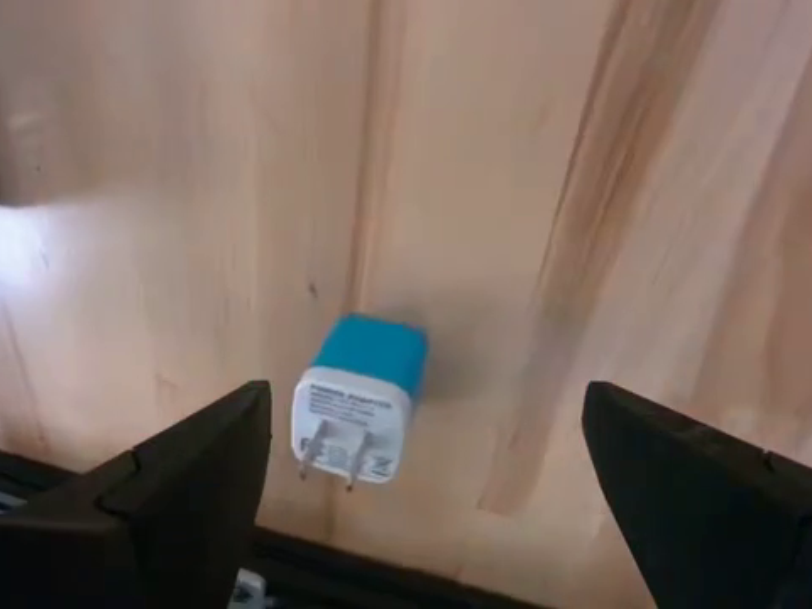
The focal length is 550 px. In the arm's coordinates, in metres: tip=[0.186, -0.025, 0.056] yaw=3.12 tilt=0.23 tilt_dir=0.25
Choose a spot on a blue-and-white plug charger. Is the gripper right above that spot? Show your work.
Blue-and-white plug charger: pixel (361, 398)
Where the gripper would land: (459, 294)
Gap right in the picture ≈ -0.022 m
Gap up in the picture ≈ -0.019 m
Picture right, in the arm's axes = (cos(yaw), sin(yaw)) = (cos(3.12), sin(3.12)) = (-1.000, 0.022)
Picture up, in the arm's axes = (-sin(yaw), cos(yaw)) = (-0.022, -1.000)
Move = gap right × picture right + gap up × picture up = -0.022 × (-1.000, 0.022) + (-0.019) × (-0.022, -1.000) = (0.022, 0.019) m
Goal = tip + move = (0.186, -0.025) + (0.022, 0.019) = (0.208, -0.006) m
Distance to move = √(0.022² + 0.019²) = 0.029 m
Lined up (within 0.02 m)? 0.029 ≥ 0.02, so no
